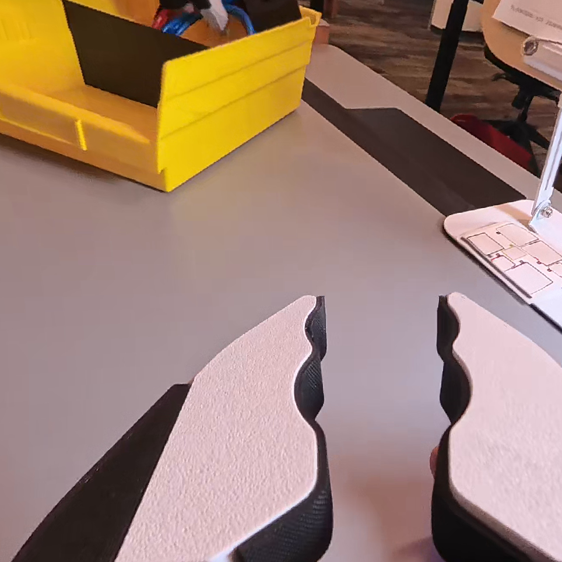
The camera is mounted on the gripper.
Which has more distance from the camera: the black divider at (121, 62) or the grey table at (67, 286)? Answer in a sentence.
Answer:
Comparing the black divider at (121, 62) and the grey table at (67, 286), the more distant object is the black divider.
Camera-wise, the spot at pixel (148, 499) or the spot at pixel (286, 202), which is closer? Answer in a sentence.
Answer:
In this photo, of the spot at pixel (148, 499) and the spot at pixel (286, 202), the one closer to the camera is the spot at pixel (148, 499).
How far is the spot at pixel (127, 523) from me, looking through this camera? Answer in a sentence.
Answer:
In camera coordinates, the spot at pixel (127, 523) has a depth of 71 mm.
What's the camera depth reading for the spot at pixel (436, 290)? Answer in a sentence.
Answer:
As far as I can tell, the spot at pixel (436, 290) is 356 mm from the camera.
Compute the norm of the vector from the spot at pixel (148, 499) to the grey table at (67, 286). Answer in a sentence.
Answer:
The vector from the spot at pixel (148, 499) to the grey table at (67, 286) has a length of 277 mm.
Estimate the distance between the camera and the spot at pixel (485, 424). Answer in a sentence.
Answer:
From the lens, the spot at pixel (485, 424) is about 76 mm away.
Assess if the spot at pixel (442, 310) is at a larger distance from the camera than the spot at pixel (105, 383).
Answer:
No.
